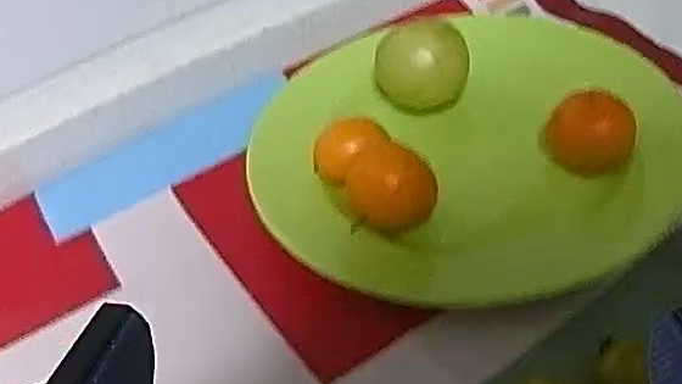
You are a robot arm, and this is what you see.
Q1. Suppose a sheet of paper hides the photo's right half. Would most of the lime-green plate at (514,231) be hidden?
A1. yes

Q2. To centre the lime-green plate at (514,231), which direction would be productive to pan, left or right?
A2. right

